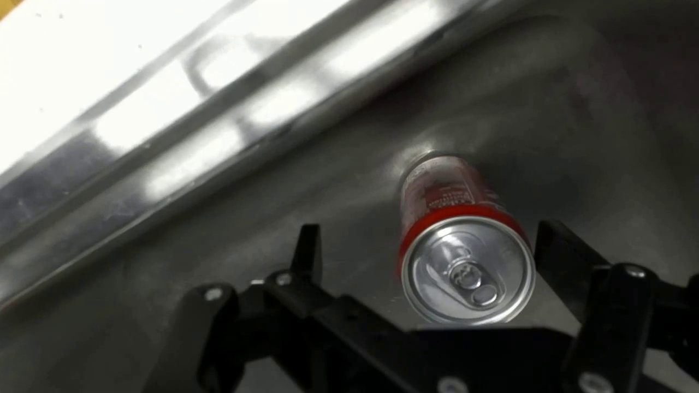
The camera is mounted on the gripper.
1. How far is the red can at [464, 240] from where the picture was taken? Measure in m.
Roughly 0.149 m.
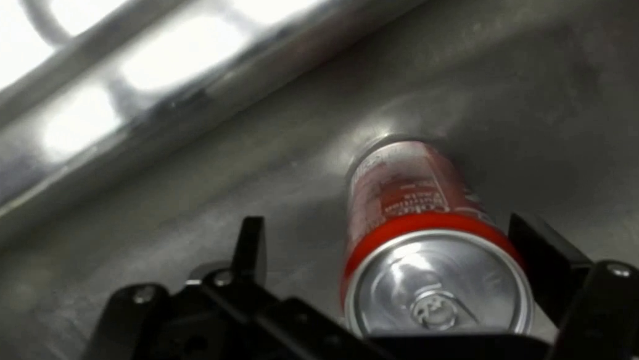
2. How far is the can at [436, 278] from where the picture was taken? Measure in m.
Roughly 0.130 m.
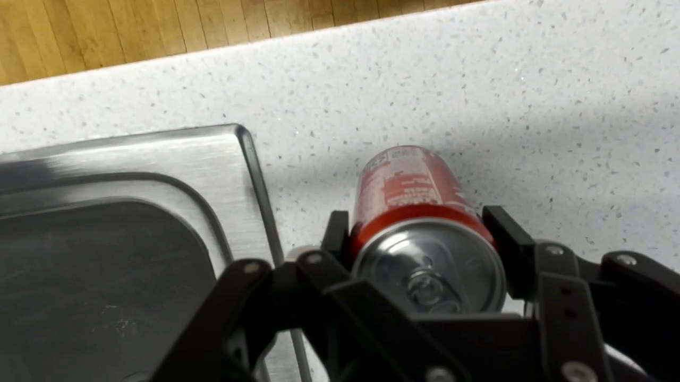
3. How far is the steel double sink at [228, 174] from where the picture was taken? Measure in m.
Roughly 0.233 m.
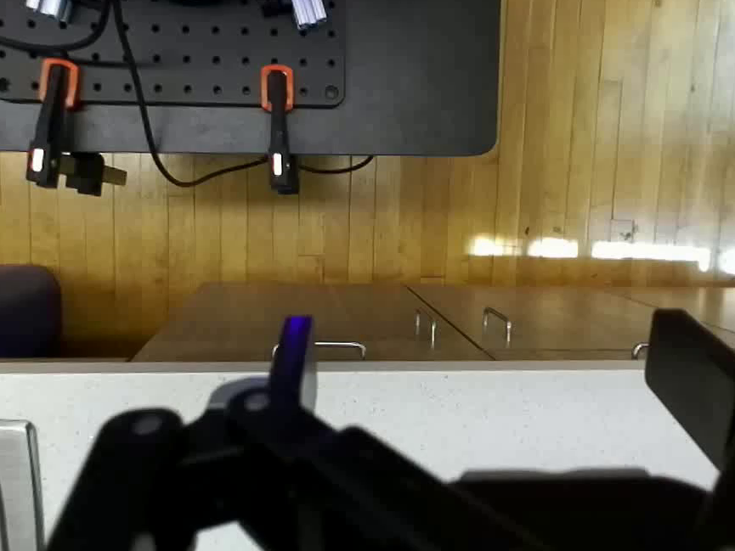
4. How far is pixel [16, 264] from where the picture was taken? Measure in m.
Roughly 1.408 m.
